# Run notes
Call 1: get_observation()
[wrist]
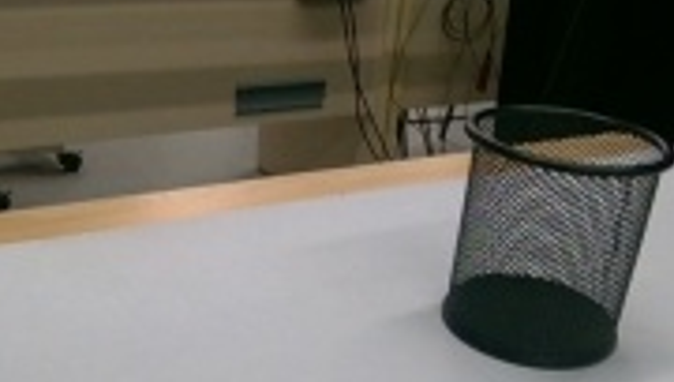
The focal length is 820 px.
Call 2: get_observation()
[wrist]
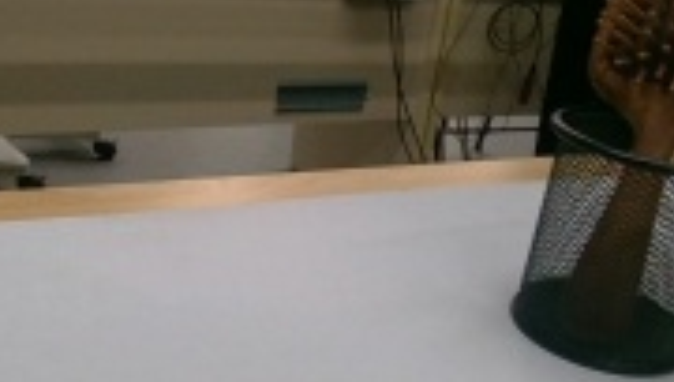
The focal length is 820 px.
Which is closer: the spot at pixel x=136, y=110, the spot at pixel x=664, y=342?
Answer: The spot at pixel x=664, y=342
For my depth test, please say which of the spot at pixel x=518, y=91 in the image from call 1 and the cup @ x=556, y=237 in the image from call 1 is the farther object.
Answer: The spot at pixel x=518, y=91 in the image from call 1
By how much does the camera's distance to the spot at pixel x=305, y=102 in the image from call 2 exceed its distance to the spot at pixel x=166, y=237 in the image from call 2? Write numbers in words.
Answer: One hundred twenty-six centimetres
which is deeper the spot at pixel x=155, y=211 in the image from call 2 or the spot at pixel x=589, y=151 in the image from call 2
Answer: The spot at pixel x=155, y=211 in the image from call 2
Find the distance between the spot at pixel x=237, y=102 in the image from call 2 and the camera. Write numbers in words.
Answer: One hundred sixty-three centimetres
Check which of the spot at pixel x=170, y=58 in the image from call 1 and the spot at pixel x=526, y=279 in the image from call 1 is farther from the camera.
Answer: The spot at pixel x=170, y=58 in the image from call 1
